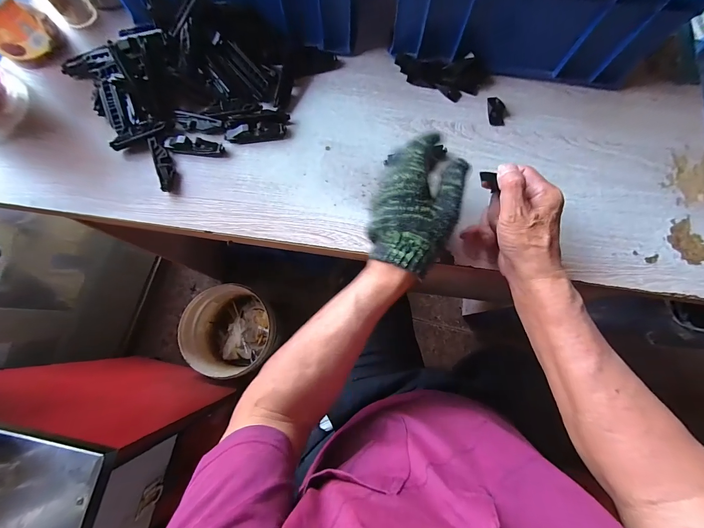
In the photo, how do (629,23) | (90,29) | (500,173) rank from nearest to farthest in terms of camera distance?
(500,173)
(629,23)
(90,29)

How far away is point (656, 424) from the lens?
24.6 cm

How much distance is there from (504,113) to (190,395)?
1.271 m

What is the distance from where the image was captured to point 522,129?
410 mm

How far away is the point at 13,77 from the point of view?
418 mm

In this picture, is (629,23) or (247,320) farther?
(247,320)

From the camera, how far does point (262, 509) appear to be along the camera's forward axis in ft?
0.698

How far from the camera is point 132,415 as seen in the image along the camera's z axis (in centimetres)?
94.7

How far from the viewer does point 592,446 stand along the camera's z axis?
26.7 cm

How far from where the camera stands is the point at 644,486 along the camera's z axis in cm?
24.0

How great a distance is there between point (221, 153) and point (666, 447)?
1.782 ft

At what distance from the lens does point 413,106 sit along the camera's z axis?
41.9 centimetres

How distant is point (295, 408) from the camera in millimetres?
301

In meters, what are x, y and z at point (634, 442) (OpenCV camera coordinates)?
(0.232, 0.146, 0.245)

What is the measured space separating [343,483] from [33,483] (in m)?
0.429

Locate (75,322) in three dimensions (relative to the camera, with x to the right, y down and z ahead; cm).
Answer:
(-94.2, 20.0, 101.6)

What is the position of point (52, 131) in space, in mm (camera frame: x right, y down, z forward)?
(-452, -199, 450)

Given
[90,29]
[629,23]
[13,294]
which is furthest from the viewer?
[13,294]

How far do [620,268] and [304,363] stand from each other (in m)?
0.393

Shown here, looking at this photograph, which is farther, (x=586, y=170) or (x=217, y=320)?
(x=217, y=320)

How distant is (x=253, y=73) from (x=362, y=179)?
20.7 cm

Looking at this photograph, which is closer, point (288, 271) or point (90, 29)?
point (90, 29)

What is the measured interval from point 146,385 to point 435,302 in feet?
3.390
